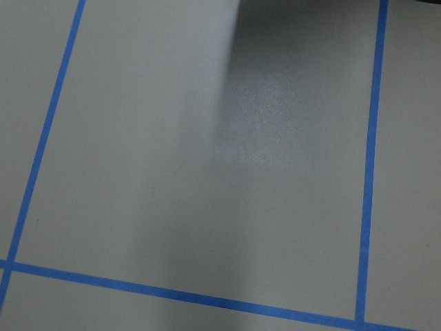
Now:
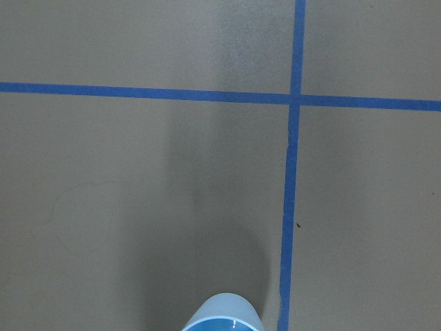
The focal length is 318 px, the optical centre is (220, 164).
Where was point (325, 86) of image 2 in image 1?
[386, 316]
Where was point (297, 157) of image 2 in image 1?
out of view
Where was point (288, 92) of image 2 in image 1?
[352, 318]
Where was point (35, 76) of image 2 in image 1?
[123, 274]
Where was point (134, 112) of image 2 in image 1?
[211, 320]
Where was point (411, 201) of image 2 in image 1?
out of view
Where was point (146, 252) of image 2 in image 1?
out of view
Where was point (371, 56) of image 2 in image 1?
[427, 292]
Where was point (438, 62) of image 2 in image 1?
out of view
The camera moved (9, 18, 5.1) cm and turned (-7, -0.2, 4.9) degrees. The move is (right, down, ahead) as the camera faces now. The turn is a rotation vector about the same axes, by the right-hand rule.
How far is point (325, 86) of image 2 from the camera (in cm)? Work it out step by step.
Match in image 1: (386, 316)
Lens distortion: small
With the camera's turn undone = (386, 316) rotated by (7, 0.2, -4.9) degrees = (390, 257)
Shift in y = 257 - 86 = 171 px
Pixels from centre = 257 - 164 = 93 px
Depth = (focal length × move down - pixels from centre × move ahead) / shift = (318 × 18 - 93 × 5.1) / 171 = (5724 - 474.3) / 171 = 5249.7 / 171 = 30.7 cm
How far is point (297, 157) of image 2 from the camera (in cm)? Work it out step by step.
Match in image 1: out of view, so can't triangulate
Depth ≈ 30.2 cm
